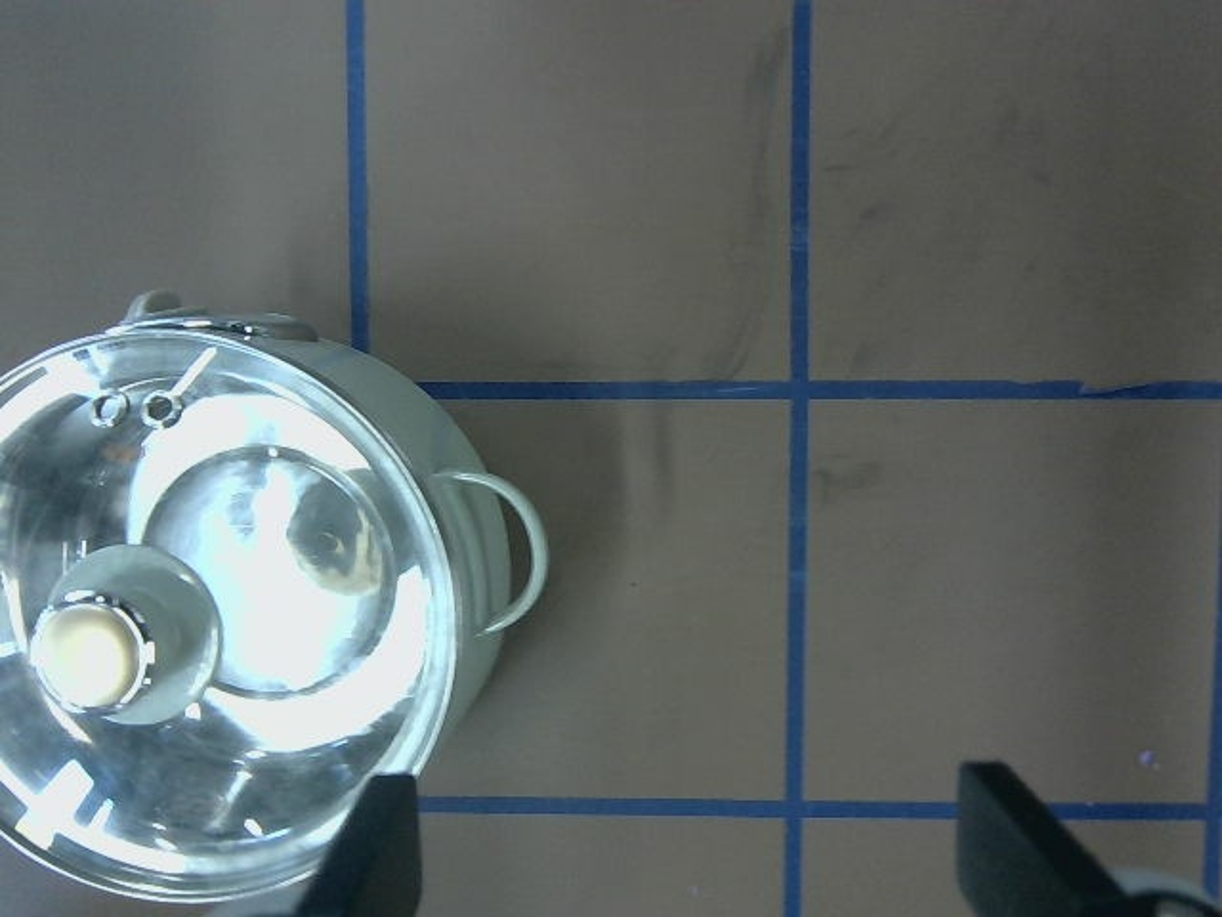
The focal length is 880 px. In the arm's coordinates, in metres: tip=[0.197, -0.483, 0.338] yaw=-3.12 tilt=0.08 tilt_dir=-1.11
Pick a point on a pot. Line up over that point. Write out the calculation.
Pot: at (256, 600)
Spot straight below the gripper: (660, 550)
Error right in the picture: about -0.192 m
Error up in the picture: about -0.012 m
Picture right, in the arm's axes = (cos(yaw), sin(yaw)) = (cos(-3.12), sin(-3.12)) = (-1.000, -0.022)
Picture up, in the arm's axes = (-sin(yaw), cos(yaw)) = (0.022, -1.000)
Move = error right * picture right + error up * picture up = -0.192 * (-1.000, -0.022) + (-0.012) * (0.022, -1.000) = (0.192, 0.016) m
Goal = tip + move = (0.197, -0.483) + (0.192, 0.016) = (0.389, -0.467) m
Length of the move = sqrt(0.192^2 + 0.016^2) = 0.193 m
Lined up already (within 0.02 m)? 0.193 >= 0.02, so no
